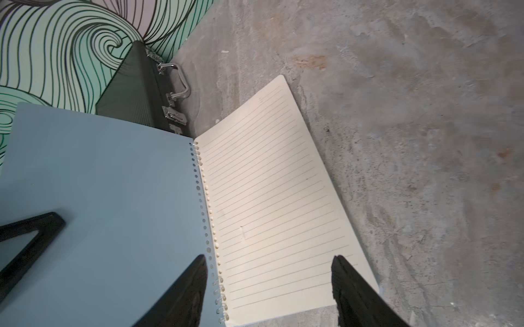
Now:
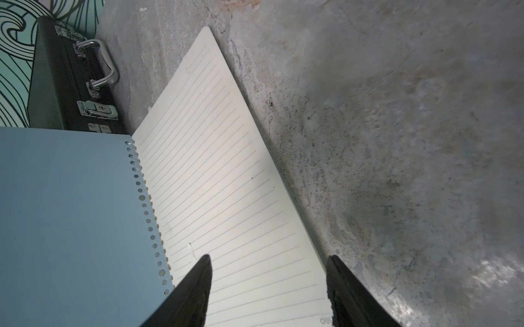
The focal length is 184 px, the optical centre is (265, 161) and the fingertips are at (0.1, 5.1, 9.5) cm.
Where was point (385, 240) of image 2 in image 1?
[405, 224]
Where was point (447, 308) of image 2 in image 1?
[445, 267]
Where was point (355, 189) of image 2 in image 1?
[386, 190]
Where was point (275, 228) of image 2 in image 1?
[322, 215]
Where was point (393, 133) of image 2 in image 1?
[412, 157]
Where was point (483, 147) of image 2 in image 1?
[465, 169]
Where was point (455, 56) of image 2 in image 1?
[450, 119]
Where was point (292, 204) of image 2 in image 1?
[338, 198]
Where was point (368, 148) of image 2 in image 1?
[396, 165]
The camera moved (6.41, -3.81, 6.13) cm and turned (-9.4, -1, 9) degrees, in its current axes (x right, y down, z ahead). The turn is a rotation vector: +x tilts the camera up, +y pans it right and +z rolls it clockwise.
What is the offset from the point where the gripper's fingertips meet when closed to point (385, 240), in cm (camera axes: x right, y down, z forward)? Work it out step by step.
Same point in image 1: (405, 224)
Lens distortion: small
With the camera's turn undone = (405, 224) rotated by (9.4, 1, -9) degrees = (411, 170)
Disparity in y = 170 - 240 = -70 px
Pixels from centre = 170 - 161 = 9 px
Depth = (focal length * move down - pixels from centre * move ahead) / disparity = (184 * (-3.81) - 9 * 6.13) / (-70) = (-701.04 - 55.17) / (-70) = -756.21 / (-70) = 10.8 cm
Right of the camera ≈ 7.0 cm
Down from the camera ≈ 4.3 cm
Offset = (right, down, depth) - fingertips = (7.0, 4.3, 10.8) - (0.1, 5.1, 9.5) = (6.9, -0.8, 1.3) cm
Would the fingertips close on that exact spot? no
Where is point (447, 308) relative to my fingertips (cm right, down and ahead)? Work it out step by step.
Same point in image 1: (445, 267)
Lens distortion: small
With the camera's turn undone = (445, 267) rotated by (9.4, 1, -9) degrees = (451, 204)
Disparity in y = 204 - 308 = -104 px
Pixels from centre = 204 - 161 = 43 px
Depth = (focal length * move down - pixels from centre * move ahead) / disparity = (184 * (-3.81) - 43 * 6.13) / (-104) = (-701.04 - 263.59) / (-104) = -964.63 / (-104) = 9.3 cm
Right of the camera ≈ 9.2 cm
Down from the camera ≈ 6.9 cm
Offset = (right, down, depth) - fingertips = (9.2, 6.9, 9.3) - (0.1, 5.1, 9.5) = (9.1, 1.8, -0.2) cm
Would the fingertips close on that exact spot? no
